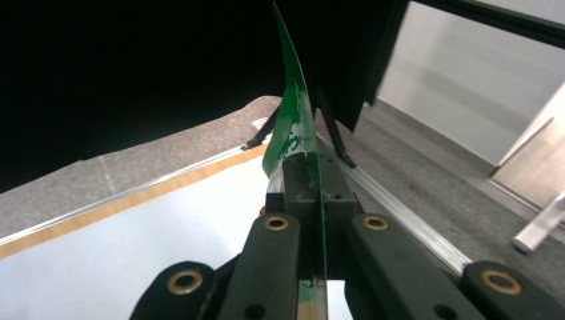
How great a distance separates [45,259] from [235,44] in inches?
40.44

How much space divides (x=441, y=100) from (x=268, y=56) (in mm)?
920

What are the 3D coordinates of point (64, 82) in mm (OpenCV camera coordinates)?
(-686, -245, 907)

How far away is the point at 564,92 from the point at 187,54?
152.8 centimetres

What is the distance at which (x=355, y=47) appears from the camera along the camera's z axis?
1.202 meters

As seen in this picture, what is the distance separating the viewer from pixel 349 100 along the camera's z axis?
1393 millimetres

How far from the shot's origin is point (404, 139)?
5.330 feet

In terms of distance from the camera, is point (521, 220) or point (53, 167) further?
point (521, 220)

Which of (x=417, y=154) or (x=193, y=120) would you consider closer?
(x=193, y=120)

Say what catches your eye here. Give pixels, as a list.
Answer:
- packet (291, 126)

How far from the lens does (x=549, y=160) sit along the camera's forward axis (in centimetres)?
155.8

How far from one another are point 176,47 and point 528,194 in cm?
169.3

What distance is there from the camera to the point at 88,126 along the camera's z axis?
3.462 ft

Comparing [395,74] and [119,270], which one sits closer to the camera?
[119,270]

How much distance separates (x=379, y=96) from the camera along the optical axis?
5.967ft

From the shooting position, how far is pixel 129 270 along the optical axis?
13.73 inches

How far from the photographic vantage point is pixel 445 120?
59.93 inches

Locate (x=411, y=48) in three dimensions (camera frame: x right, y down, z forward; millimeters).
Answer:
(676, -581, 1509)
